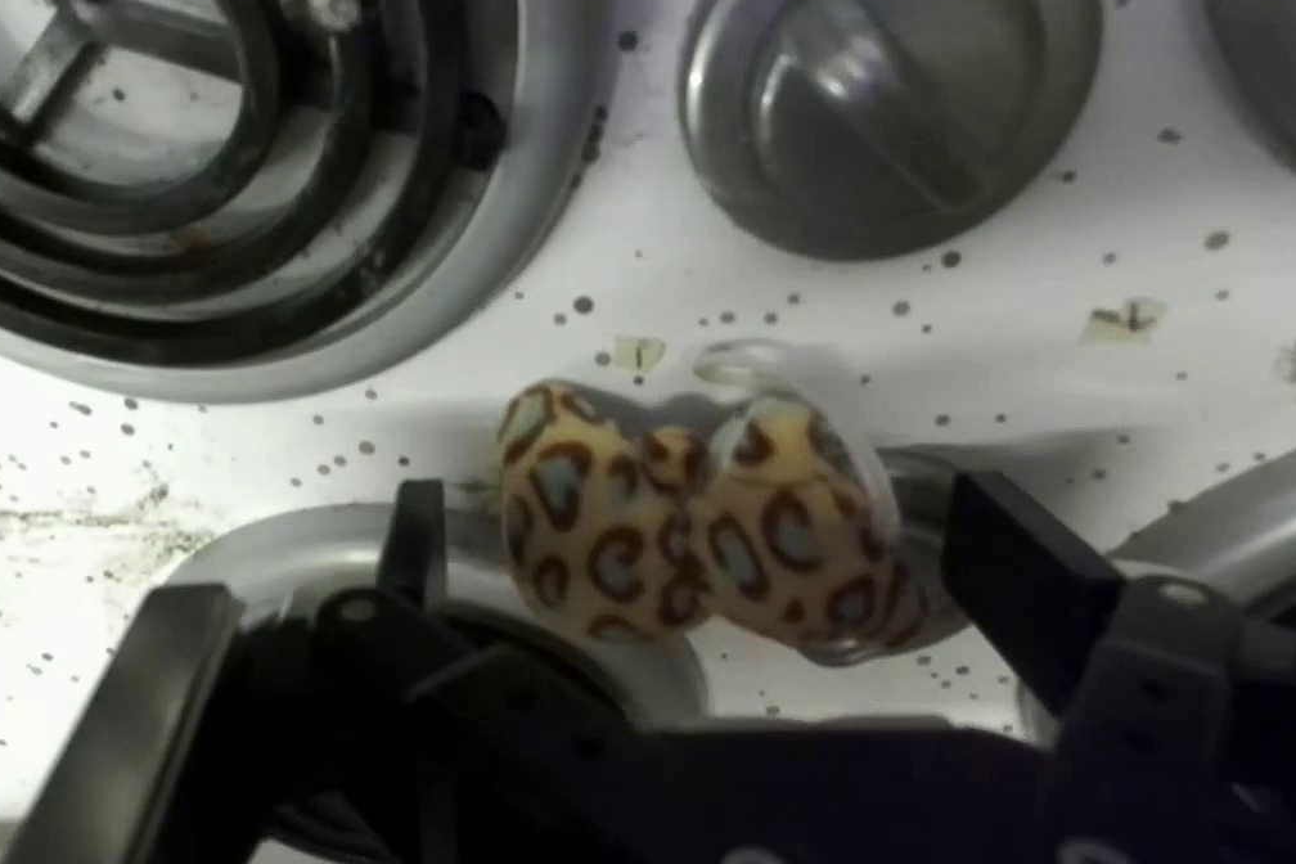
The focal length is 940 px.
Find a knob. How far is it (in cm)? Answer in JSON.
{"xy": [887, 94], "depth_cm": 12.1}
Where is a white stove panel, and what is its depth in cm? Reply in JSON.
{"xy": [257, 454], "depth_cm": 18.3}
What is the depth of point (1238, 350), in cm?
14.5
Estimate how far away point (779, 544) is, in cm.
14.7
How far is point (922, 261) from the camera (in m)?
0.142
